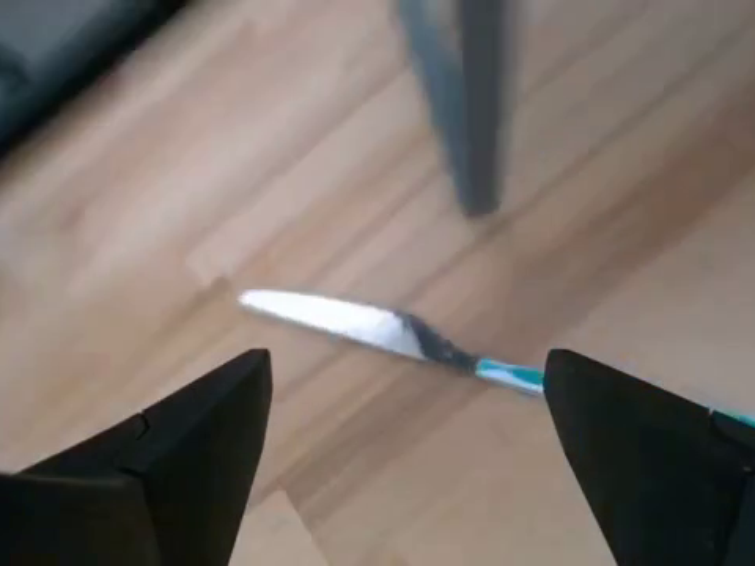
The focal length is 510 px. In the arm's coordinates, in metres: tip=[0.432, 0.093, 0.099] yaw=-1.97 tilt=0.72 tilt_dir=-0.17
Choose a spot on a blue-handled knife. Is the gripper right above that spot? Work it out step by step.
Blue-handled knife: at (386, 329)
Where the gripper would land: (443, 421)
Gap right in the image ≈ -0.022 m
Gap up in the image ≈ 0.039 m
Image right, in the arm's axes = (cos(yaw), sin(yaw)) = (cos(-1.97), sin(-1.97)) = (-0.389, -0.921)
Image up, in the arm's axes = (-sin(yaw), cos(yaw)) = (0.921, -0.389)
Move = gap right × image right + gap up × image up = -0.022 × (-0.389, -0.921) + 0.039 × (0.921, -0.389) = (0.044, 0.005) m
Target = tip + move = (0.432, 0.093) + (0.044, 0.005) = (0.476, 0.098) m
Length of the move = √(0.044² + 0.005²) = 0.044 m
Lined up (within 0.02 m)? 0.044 ≥ 0.02, so no
